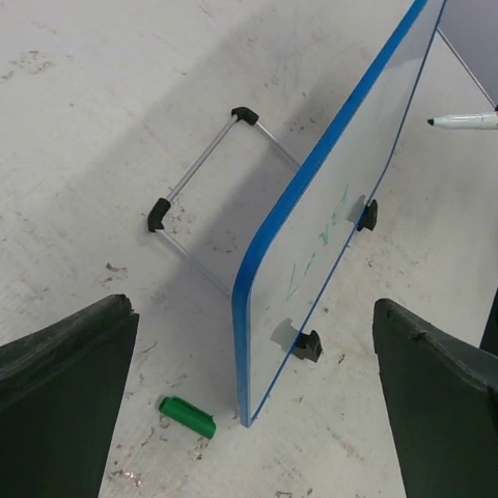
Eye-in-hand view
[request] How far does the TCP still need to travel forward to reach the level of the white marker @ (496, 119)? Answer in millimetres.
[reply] 143 mm
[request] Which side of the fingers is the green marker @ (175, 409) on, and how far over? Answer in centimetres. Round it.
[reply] left by 6 cm
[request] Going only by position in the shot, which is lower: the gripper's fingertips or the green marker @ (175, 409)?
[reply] the green marker @ (175, 409)
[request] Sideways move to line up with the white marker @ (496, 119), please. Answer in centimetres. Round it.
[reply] right by 14 cm
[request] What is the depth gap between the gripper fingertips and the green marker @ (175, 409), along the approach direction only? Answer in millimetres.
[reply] 28 mm
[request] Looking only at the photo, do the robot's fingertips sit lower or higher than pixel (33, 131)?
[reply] lower
